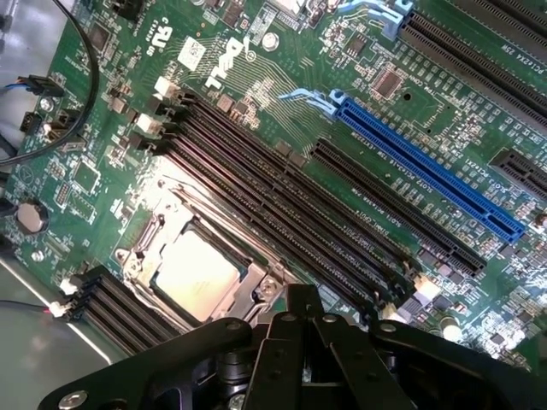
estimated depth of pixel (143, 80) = 18 centimetres
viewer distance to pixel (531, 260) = 14 centimetres
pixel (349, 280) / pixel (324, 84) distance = 9 centimetres
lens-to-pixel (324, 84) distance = 15 centimetres
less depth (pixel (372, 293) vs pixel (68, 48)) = Pixel (372, 293)
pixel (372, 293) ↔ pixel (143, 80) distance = 16 centimetres
